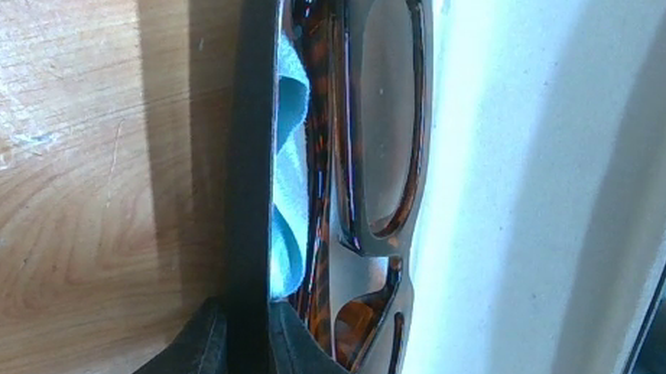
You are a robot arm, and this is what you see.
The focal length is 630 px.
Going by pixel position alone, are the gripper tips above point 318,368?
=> yes
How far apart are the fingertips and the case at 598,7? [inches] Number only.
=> 4
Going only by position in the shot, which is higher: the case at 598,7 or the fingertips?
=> the case at 598,7
